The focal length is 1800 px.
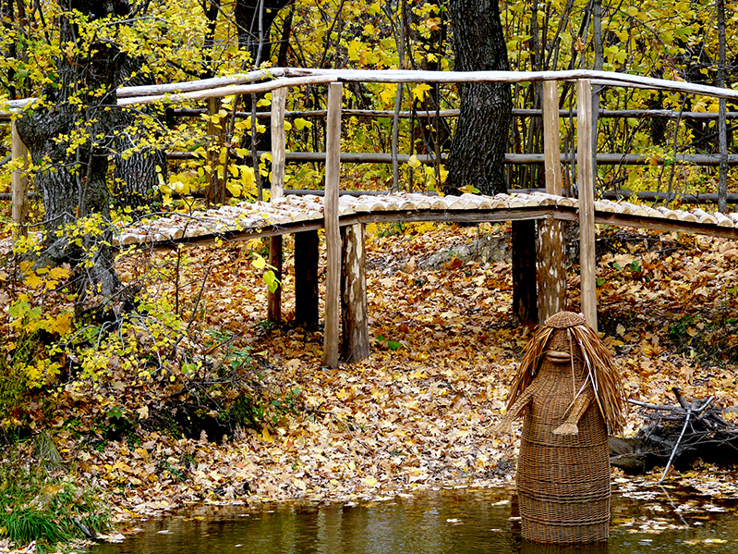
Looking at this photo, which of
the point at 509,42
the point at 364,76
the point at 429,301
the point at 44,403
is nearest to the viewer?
the point at 44,403

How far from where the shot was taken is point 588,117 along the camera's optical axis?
15.5 metres

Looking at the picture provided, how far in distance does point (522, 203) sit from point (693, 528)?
6.42 metres

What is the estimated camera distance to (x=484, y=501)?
11.0m

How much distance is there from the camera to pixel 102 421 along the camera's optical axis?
1195 cm

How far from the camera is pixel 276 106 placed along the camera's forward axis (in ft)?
51.4

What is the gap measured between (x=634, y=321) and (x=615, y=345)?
0.87 m

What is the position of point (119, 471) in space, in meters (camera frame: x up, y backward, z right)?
(-1.20, -11.12, -1.54)

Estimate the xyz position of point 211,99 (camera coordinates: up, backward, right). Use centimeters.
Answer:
(215, -2178, -191)

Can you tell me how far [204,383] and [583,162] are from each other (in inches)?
171

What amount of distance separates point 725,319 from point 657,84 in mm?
2496

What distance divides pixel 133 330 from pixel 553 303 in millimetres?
4510

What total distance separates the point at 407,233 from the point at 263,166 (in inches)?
89.5

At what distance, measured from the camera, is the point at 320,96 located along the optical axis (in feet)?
93.9

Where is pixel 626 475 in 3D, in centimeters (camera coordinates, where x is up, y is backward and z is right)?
(-131, -1191, 171)

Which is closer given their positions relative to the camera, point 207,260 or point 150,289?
point 150,289

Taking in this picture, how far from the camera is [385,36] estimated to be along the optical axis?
2990 centimetres

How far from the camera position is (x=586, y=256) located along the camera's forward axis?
1576cm

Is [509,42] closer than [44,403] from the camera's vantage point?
No

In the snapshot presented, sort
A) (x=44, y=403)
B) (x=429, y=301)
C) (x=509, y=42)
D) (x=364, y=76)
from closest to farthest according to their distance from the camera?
1. (x=44, y=403)
2. (x=364, y=76)
3. (x=429, y=301)
4. (x=509, y=42)

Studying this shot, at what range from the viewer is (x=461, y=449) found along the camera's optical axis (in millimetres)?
12861

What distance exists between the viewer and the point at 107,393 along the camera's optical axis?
12.5 m

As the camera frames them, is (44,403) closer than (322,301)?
Yes
